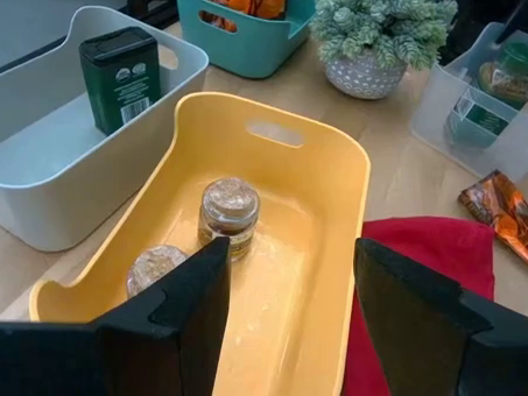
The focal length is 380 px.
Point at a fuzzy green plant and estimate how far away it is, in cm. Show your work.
Pixel: (381, 13)
Edge pixels: (311, 22), (449, 22)
Size in the image = 449 - 311 = 138 px
Physical size: about 13.8 cm
Depth = focal length * physical size / size in the image = 380 * 13.8 / 138 = 38.0 cm
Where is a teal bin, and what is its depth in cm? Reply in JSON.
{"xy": [247, 51], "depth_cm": 40.9}
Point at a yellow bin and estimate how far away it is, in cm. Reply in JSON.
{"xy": [245, 140], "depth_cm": 30.0}
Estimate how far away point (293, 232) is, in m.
0.30
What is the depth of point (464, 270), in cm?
27.9
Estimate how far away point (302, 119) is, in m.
0.28
